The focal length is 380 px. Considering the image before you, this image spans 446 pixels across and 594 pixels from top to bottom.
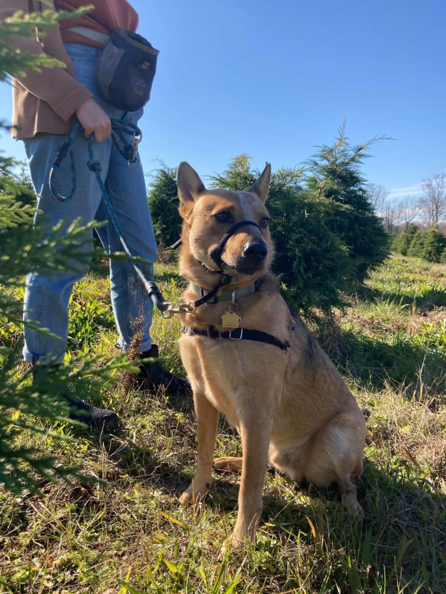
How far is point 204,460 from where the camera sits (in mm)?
2142

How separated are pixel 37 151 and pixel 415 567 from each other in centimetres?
288

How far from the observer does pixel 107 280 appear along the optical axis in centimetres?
560

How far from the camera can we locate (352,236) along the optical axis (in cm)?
691

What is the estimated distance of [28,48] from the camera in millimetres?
1826

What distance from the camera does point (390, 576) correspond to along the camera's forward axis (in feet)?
5.08

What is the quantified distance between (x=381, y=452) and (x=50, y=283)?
7.74 feet

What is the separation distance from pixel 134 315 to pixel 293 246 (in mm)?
2123

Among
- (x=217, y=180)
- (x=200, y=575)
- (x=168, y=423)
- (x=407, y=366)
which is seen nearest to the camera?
(x=200, y=575)

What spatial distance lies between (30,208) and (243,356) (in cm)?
120

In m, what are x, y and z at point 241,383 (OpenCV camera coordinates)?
(0.09, 0.44, 1.91)

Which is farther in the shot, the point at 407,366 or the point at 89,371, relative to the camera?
the point at 407,366

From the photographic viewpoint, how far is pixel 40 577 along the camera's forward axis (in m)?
1.46

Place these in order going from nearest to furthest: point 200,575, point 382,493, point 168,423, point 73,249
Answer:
point 73,249 < point 200,575 < point 382,493 < point 168,423

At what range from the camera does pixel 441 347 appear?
14.3 ft

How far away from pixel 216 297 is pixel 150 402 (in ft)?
3.36

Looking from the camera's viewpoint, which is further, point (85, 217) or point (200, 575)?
point (85, 217)

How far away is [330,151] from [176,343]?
4.35m

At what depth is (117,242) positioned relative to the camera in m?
2.81

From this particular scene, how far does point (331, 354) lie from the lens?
4165 mm

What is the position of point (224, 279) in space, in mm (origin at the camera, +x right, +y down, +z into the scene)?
(10, -99, 2116)

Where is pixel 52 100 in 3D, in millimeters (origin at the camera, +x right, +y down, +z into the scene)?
(-924, -1067, 2008)

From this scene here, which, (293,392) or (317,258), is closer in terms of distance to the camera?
(293,392)
